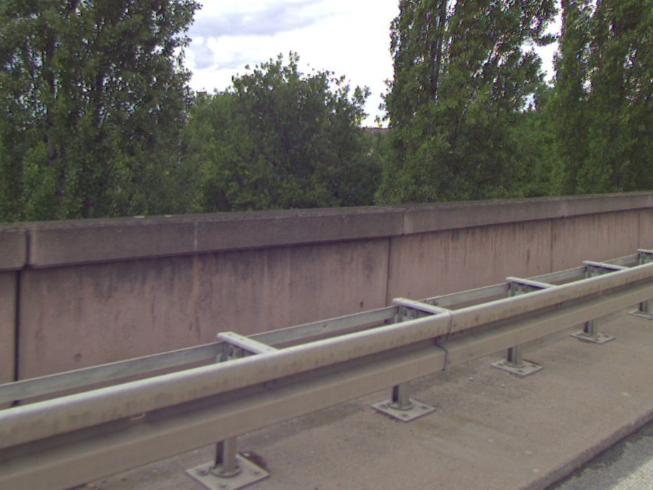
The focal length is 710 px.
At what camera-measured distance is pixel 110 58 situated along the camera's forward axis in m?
12.3

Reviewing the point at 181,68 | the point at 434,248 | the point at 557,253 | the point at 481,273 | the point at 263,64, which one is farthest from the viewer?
the point at 263,64

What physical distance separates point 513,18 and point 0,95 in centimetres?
1350

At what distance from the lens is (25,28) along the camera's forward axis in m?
11.9

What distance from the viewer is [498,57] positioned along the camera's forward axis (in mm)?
19655

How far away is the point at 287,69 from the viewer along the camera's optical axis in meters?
36.5

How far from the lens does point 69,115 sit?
40.4ft

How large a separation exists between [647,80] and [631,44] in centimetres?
145

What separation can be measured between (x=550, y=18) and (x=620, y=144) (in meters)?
7.66

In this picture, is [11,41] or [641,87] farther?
[641,87]

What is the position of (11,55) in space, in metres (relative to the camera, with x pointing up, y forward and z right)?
(3.40, 12.55, -5.93)

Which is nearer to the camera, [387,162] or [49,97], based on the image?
[49,97]

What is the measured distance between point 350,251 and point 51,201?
8705 millimetres

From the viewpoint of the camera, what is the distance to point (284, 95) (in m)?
34.6

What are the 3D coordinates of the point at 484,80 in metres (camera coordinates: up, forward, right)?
(4.36, 19.56, 4.30)

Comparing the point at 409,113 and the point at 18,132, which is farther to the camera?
the point at 409,113

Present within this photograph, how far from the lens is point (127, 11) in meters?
12.4

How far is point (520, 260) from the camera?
7313mm

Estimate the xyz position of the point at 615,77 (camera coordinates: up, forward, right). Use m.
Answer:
(5.79, 25.88, 10.24)

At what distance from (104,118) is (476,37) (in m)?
10.8

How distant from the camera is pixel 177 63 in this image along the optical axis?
15.2m

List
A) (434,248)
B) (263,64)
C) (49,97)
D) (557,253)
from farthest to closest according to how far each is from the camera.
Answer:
(263,64) → (49,97) → (557,253) → (434,248)

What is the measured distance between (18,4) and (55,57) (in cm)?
163
